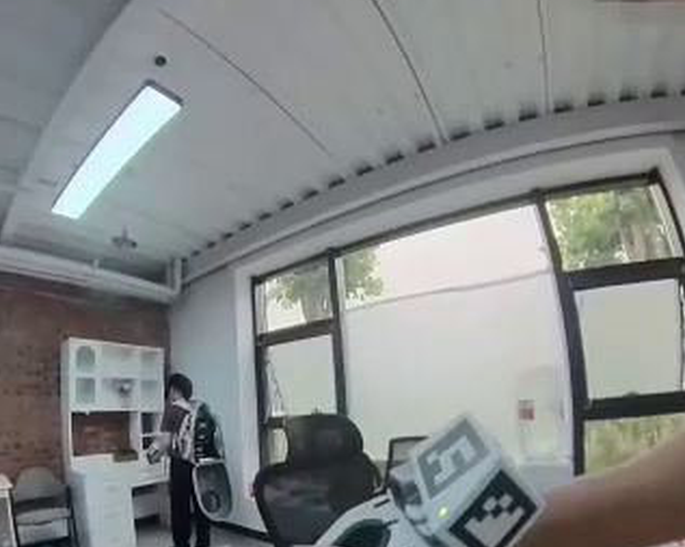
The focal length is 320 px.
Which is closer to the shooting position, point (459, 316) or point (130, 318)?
point (459, 316)

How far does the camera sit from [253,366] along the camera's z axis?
3051mm

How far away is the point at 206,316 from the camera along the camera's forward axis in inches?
127.85

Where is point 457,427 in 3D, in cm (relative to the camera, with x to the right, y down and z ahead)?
(9.2, 11.0, 22.9)

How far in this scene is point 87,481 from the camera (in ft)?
5.217

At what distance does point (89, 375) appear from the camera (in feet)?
7.325

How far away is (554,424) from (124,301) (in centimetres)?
387.7

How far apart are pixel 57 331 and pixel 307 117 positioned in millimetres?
2806

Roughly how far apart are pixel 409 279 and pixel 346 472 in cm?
192.3

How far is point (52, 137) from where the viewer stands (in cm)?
143.9

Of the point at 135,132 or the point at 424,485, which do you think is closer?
the point at 424,485

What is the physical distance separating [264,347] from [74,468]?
2141 mm

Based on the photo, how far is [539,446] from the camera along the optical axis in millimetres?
1533

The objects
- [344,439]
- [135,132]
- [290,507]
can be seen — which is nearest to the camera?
[290,507]

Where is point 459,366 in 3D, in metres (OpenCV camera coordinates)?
(0.881, 0.641, 2.364)

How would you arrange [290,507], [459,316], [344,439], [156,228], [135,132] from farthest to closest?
[156,228] > [459,316] > [135,132] > [344,439] > [290,507]

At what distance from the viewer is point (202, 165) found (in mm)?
2255

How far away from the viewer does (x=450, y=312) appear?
252.9cm

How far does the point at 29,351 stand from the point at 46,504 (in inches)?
55.34

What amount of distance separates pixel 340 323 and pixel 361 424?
0.890m

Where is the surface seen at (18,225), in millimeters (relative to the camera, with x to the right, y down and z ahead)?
(-2745, -666, 2108)

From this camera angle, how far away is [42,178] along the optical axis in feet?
5.988

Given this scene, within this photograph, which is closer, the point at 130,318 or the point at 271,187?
the point at 271,187
